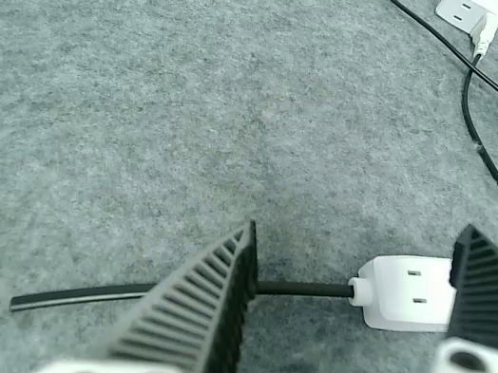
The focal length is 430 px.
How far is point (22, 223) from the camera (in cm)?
16.6
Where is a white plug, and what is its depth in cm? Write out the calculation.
Pixel: (404, 292)
Edges: (400, 330), (403, 256)
Size in pixels = √((403 − 400)² + (330 − 256)²) = 74 px
True size ≈ 3.1 cm
Distance = focal length × true size ÷ size in pixels = 430 × 3.1 ÷ 74 = 18.0 cm
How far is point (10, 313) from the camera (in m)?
0.15
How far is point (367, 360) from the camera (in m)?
0.18
